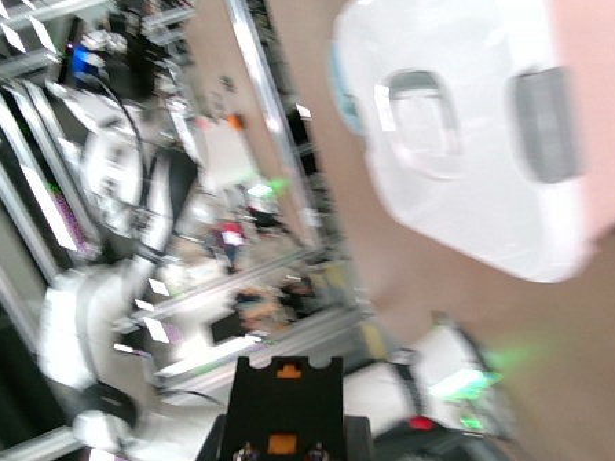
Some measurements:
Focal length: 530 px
which one is more distant the spot at [284, 450] or point [509, 194]
=> The more distant is point [509, 194].
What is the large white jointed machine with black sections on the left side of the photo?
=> It is a robot arm.
What's the distance to point [191, 436] from the camera position, in cm? Roughly is fine.
=> I'd say 72 centimeters.
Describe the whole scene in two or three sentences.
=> A tilted, blurry view shows a brown surface with a large white plastic-looking object that has grey parts at the upper right. White robot arm parts and metal frame bars fill the left side, with a cluttered area in the background. A black gripper part pokes in at the bottom, and green lights glow nearby.
Estimate depth: point [348, 383]. Answer in cm. Roughly is fine.
=> Roughly 96 centimeters from the viewpoint.
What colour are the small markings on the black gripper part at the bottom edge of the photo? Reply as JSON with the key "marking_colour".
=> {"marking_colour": "orange"}
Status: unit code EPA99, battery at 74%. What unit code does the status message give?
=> The unit code is EPA99.
